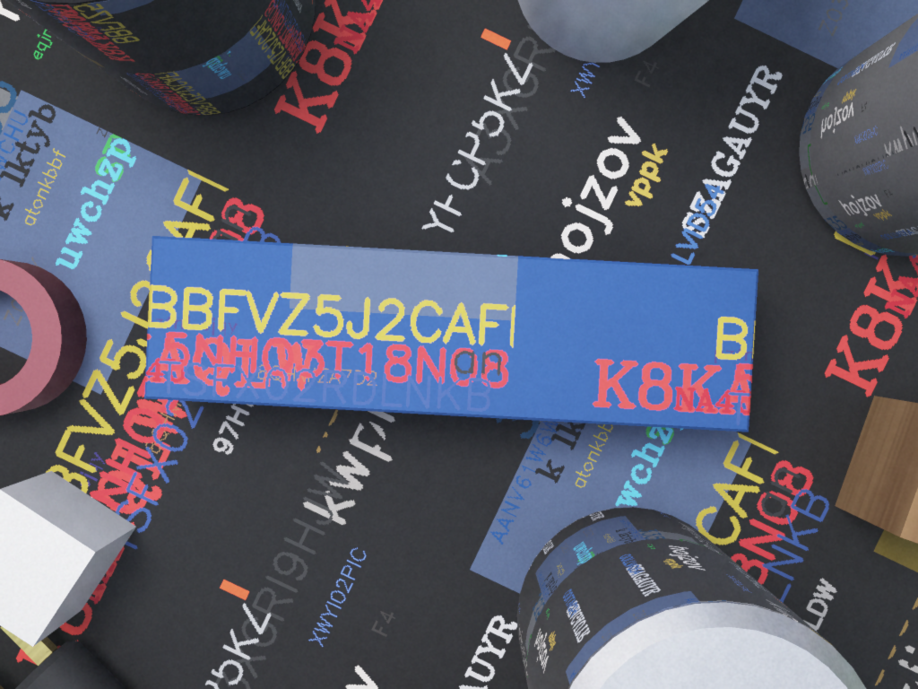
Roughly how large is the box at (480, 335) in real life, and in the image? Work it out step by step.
Actual size ≈ 17.5 cm
Edge pixels: (148, 317), (752, 350)
Apparent size = √((752 − 148)² + (350 − 317)²) = 605 px
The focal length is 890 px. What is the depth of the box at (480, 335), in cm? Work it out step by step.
Distance = focal length × actual size ÷ apparent size = 890 × 17.5 ÷ 605 = 25.7 cm
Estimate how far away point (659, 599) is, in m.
0.201
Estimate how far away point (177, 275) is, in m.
0.259
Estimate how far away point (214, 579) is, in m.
0.300
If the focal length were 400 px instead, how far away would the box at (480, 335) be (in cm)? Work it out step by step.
Distance = focal length × actual size ÷ apparent size = 400 × 17.5 ÷ 605 = 11.6 cm
